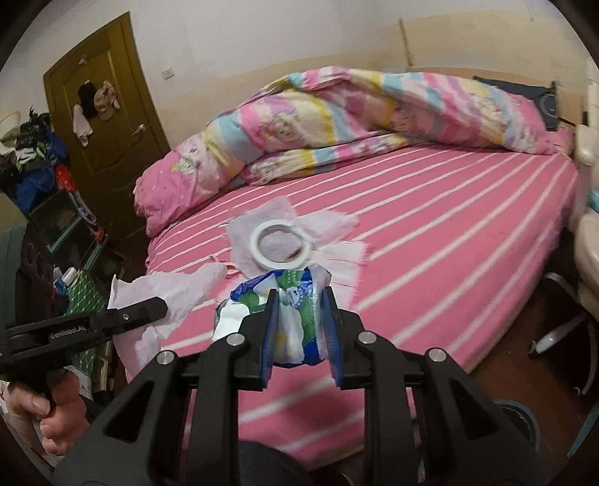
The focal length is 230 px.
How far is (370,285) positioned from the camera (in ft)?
1.03

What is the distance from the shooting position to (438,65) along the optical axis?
3.904 ft

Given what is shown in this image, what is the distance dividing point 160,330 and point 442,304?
0.33 meters

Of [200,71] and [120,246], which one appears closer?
[200,71]

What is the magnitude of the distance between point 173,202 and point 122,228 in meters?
1.43

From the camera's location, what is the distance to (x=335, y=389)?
233mm

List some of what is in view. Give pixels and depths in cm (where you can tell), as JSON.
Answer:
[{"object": "rolled pastel quilt", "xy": [337, 112], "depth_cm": 65.9}, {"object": "brown door", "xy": [109, 112]}, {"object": "white tape ring", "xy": [281, 245]}]

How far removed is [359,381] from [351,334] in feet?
0.07

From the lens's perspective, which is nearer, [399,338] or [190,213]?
[399,338]

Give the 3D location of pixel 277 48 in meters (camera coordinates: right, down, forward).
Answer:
(-0.181, -1.529, 1.362)

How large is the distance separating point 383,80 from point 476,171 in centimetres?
40.2

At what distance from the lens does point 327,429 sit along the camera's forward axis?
211 mm

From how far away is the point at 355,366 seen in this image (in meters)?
0.07

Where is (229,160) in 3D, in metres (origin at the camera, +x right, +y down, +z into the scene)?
(-0.223, -0.252, 0.675)

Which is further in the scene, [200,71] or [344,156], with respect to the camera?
[200,71]

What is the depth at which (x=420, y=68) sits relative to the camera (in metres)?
1.36

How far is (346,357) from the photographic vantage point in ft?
0.23

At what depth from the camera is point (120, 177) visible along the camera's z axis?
1365mm
